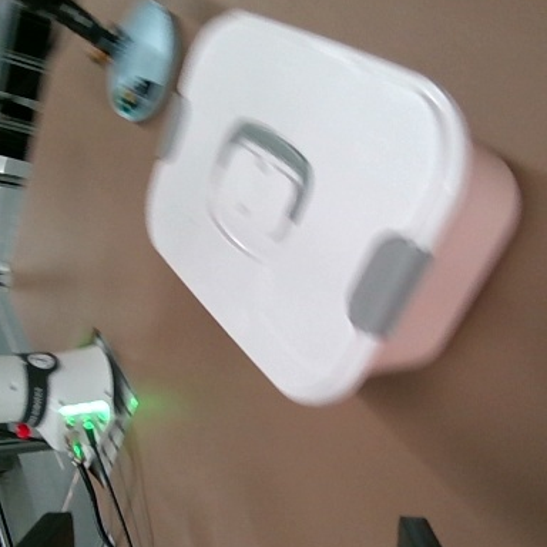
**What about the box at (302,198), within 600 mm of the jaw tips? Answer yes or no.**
Yes

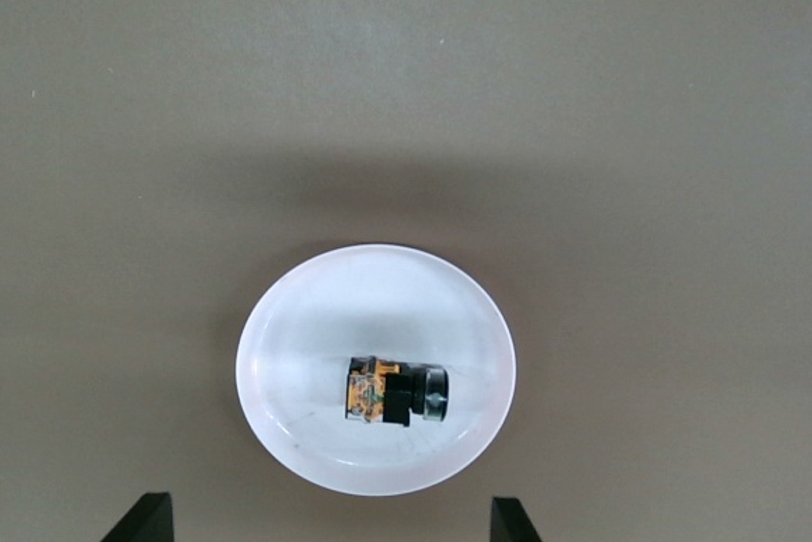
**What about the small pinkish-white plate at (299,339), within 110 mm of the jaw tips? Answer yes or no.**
No

